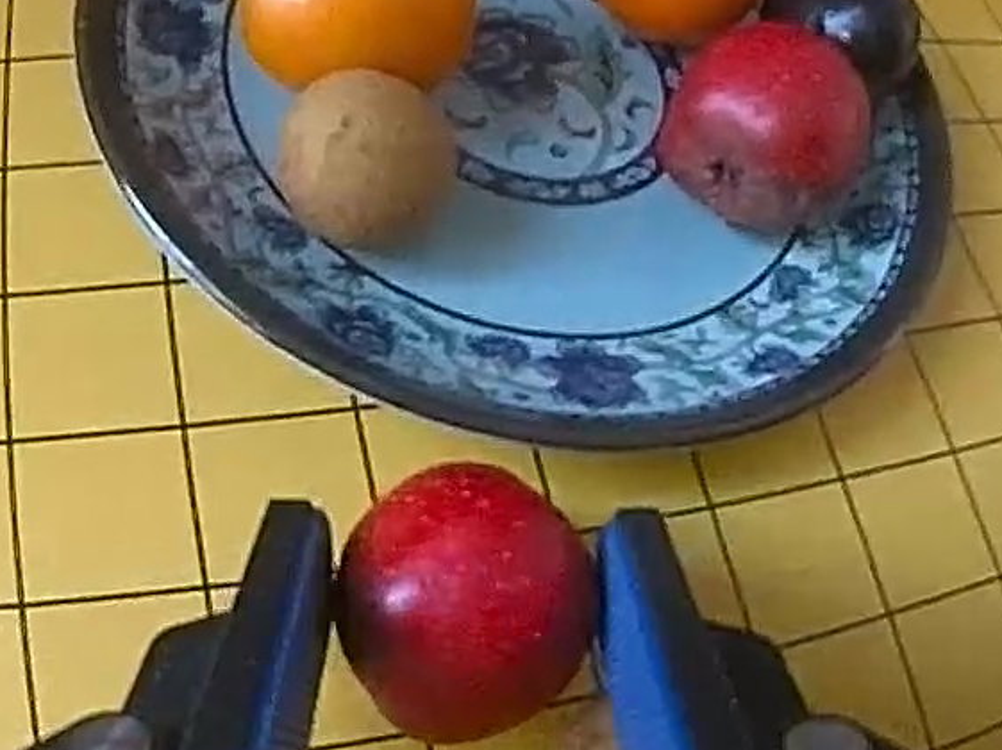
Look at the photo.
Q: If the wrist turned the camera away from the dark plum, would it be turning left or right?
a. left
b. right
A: a. left
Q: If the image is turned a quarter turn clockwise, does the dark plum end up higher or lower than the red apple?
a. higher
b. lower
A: b. lower
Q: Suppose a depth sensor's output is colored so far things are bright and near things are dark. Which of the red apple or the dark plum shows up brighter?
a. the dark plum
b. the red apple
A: a. the dark plum
